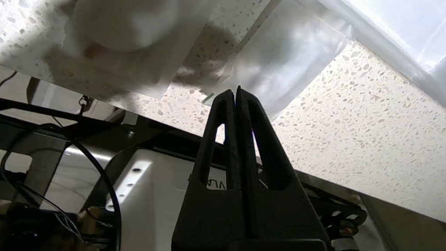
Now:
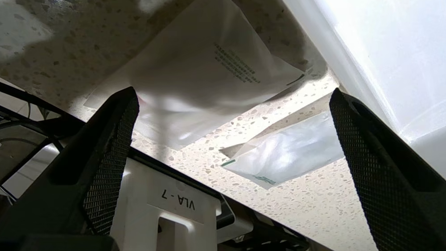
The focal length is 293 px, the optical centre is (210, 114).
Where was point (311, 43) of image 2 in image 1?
out of view
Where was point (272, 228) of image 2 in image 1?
[319, 200]
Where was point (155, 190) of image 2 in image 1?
[180, 175]
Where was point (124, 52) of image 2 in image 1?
[70, 2]
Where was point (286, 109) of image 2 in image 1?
[242, 25]
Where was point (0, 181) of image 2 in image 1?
[41, 195]
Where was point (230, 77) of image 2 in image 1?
out of view
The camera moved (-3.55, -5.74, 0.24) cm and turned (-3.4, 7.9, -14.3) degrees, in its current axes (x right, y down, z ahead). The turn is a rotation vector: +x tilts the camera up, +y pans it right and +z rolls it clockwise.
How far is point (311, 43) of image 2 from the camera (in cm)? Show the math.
Same point in image 1: out of view, so can't triangulate
Depth ≈ 13.8 cm
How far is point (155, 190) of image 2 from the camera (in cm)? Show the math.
Same point in image 1: (180, 175)
Lens distortion: small
Corrected for the turn = (180, 175) rotated by (3.4, -7.9, 14.3) degrees = (127, 144)
Disparity in y = 144 − 190 = -46 px
Pixels from centre = 144 − 114 = 30 px
Depth = (focal length × move down − pixels from centre × move ahead) / disparity = (293 × (-5.74) − 30 × 0.24) / (-46) = (-1681.82 − 7.2) / (-46) = -1689.02 / (-46) = 36.7 cm
